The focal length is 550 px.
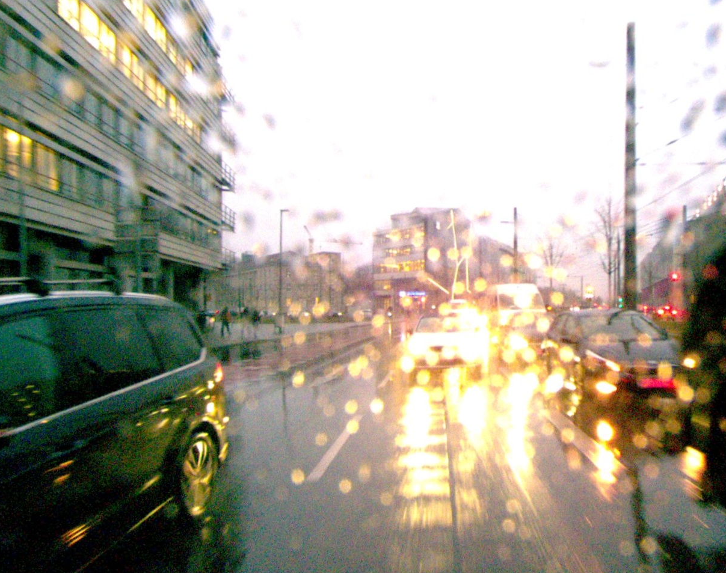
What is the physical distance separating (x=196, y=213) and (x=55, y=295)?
1613 centimetres

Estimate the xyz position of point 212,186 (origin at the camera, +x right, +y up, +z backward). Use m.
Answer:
(-10.22, 6.93, -40.30)

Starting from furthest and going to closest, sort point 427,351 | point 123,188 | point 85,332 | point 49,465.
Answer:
1. point 123,188
2. point 427,351
3. point 85,332
4. point 49,465

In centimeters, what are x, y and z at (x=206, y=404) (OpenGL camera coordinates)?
(-122, -95, -451)

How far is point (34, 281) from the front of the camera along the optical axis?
71.8 feet

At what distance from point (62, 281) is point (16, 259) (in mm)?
3524

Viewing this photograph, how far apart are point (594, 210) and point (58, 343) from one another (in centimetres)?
1895

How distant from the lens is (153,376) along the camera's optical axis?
13.0 ft

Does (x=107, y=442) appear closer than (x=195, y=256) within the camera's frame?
Yes

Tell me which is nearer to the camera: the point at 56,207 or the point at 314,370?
the point at 314,370

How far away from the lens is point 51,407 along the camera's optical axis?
9.72 ft

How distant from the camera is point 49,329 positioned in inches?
130

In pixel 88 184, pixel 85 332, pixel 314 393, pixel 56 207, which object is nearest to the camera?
pixel 85 332

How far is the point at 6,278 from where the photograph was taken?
20374 millimetres

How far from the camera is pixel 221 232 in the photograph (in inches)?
1844

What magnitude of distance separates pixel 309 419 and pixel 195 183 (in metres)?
30.7

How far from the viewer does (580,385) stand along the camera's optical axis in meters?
8.11

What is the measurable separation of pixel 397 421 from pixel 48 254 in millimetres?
18308

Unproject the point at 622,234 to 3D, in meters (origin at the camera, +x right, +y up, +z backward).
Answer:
(9.31, 1.85, -18.57)

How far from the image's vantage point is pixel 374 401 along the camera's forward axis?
1003 cm

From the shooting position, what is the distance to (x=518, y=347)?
13973 mm

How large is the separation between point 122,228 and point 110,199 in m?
5.33
